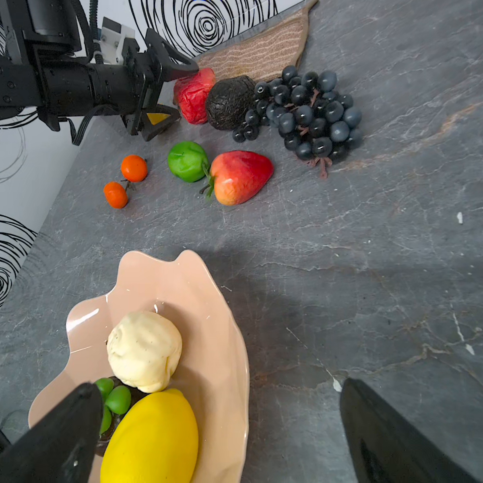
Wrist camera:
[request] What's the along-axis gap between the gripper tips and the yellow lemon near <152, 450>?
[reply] ~47 millimeters
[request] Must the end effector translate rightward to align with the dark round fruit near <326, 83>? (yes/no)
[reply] yes
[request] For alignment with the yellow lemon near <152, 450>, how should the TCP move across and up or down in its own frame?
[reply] 47 millimeters to the left and 124 millimeters down
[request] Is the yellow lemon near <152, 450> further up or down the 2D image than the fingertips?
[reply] down
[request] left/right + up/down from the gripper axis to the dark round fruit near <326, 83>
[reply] 110 millimeters to the right and 97 millimeters up
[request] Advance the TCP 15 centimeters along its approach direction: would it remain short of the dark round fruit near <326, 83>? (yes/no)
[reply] yes
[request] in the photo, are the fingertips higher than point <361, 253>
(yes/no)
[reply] no
